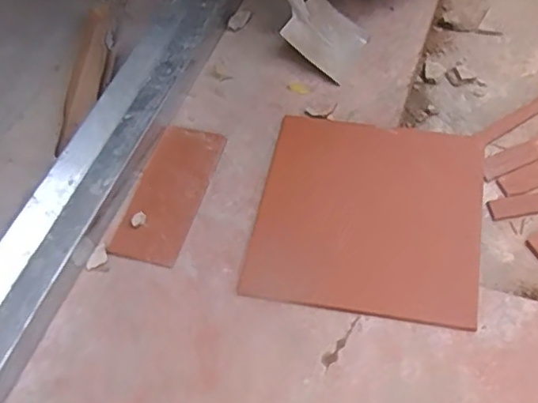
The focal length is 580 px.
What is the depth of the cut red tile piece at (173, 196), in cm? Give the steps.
Edge pixels: (198, 130), (140, 261)
Actual size ≈ 34.0 cm
Size in pixels = √((198 - 140)² + (261 - 130)²) = 143 px
Depth = focal length · actual size / size in pixels = 580 · 34.0 / 143 = 137.9 cm
